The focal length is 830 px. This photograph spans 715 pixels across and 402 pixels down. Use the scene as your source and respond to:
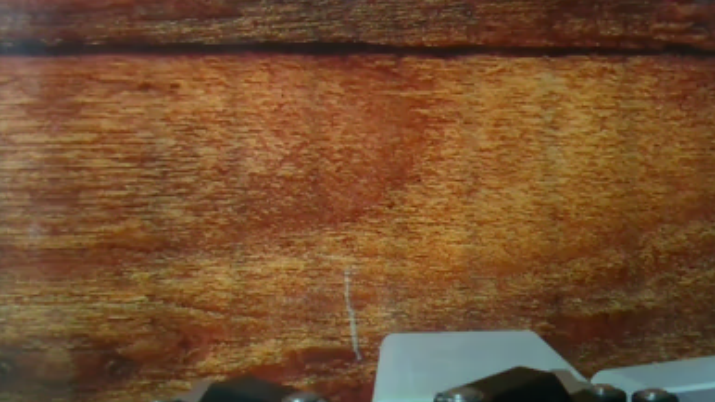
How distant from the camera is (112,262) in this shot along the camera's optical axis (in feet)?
1.423

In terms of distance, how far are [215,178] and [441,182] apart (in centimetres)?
11.5

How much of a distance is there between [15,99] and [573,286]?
29.8cm

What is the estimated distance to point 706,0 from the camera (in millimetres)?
418

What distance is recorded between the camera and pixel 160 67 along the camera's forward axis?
16.81 inches

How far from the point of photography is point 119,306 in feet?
1.427

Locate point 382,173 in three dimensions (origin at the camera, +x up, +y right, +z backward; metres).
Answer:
(0.014, 0.013, -0.427)

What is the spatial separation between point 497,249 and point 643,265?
0.249ft

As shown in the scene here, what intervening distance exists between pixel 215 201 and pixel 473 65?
14.9 cm

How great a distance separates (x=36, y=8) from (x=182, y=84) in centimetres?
8.2

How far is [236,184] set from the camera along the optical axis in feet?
1.410

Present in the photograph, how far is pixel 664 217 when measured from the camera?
0.425 metres

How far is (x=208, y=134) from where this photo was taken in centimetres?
42.8

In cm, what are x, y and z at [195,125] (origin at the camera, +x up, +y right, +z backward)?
(3.9, -8.2, -42.8)

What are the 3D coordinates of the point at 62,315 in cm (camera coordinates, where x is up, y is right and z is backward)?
(-5.7, -14.8, -43.6)

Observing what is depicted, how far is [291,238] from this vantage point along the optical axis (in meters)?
0.431

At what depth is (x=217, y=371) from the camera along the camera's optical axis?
1.428ft

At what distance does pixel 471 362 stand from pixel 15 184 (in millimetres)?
244
